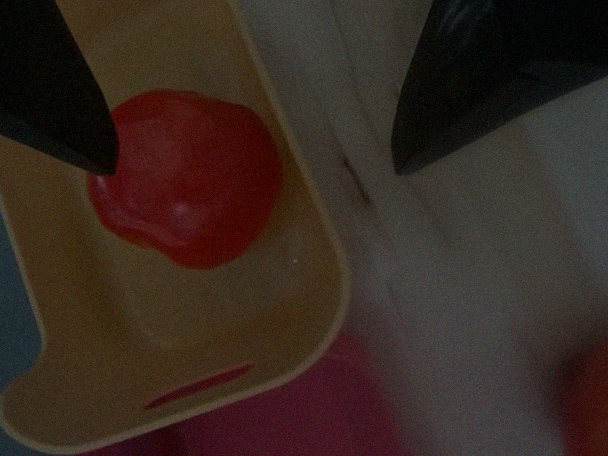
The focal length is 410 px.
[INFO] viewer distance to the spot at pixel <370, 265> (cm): 20.2
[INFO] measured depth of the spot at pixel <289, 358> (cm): 13.7
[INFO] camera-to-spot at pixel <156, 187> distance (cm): 15.7
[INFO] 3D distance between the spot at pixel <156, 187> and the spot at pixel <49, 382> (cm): 9.2
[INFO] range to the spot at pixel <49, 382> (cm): 16.3
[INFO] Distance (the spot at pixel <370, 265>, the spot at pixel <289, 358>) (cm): 7.9
